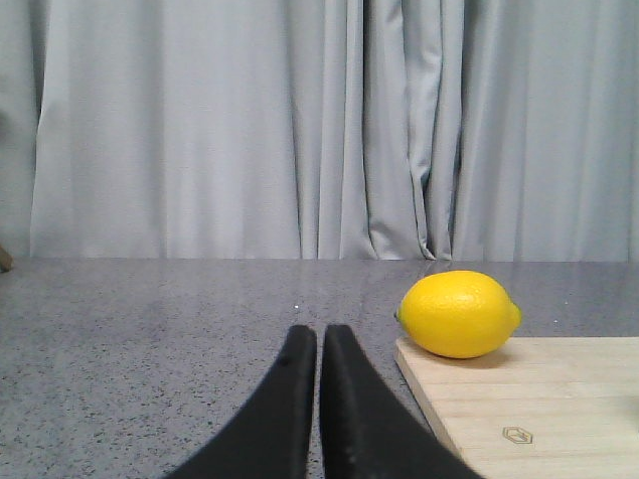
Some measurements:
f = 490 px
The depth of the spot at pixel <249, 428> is 7 cm.
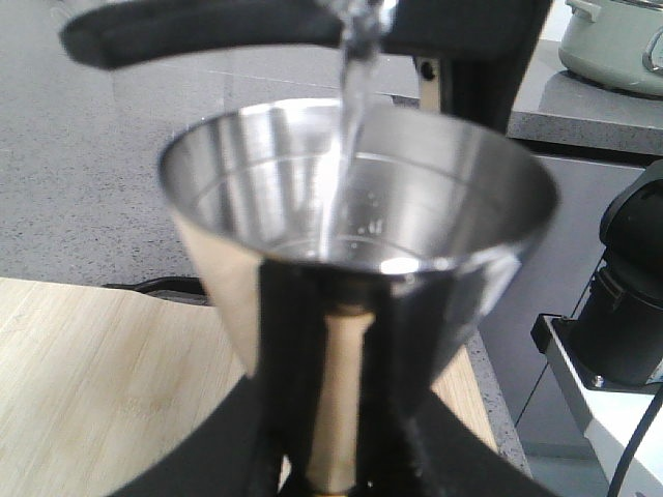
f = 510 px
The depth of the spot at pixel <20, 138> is 43 cm.
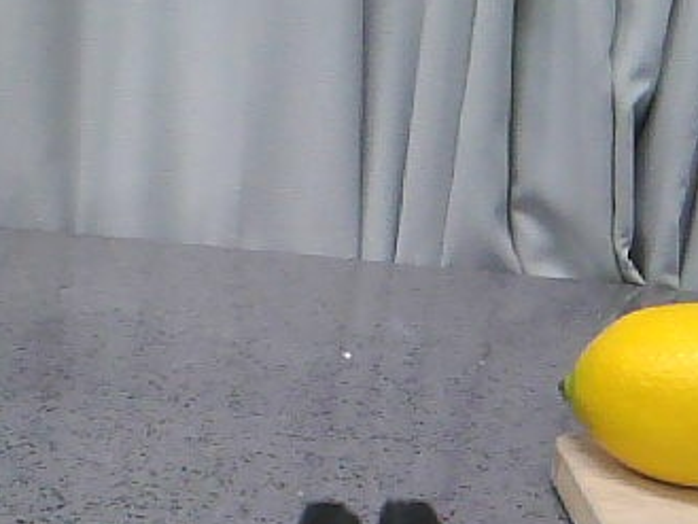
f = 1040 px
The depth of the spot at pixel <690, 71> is 69 cm.
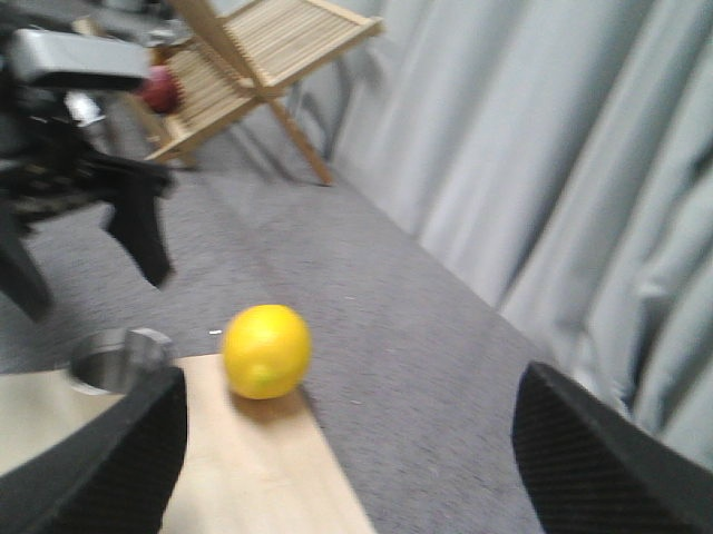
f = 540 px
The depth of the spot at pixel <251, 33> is 99 cm.
